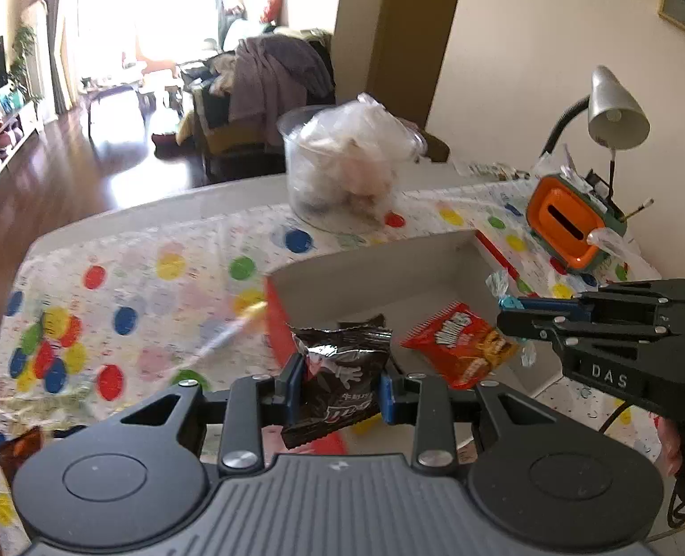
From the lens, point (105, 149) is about 7.4 feet away.
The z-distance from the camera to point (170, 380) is 1.1 feet.
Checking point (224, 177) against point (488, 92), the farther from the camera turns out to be point (224, 177).
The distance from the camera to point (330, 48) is 5.7 feet.
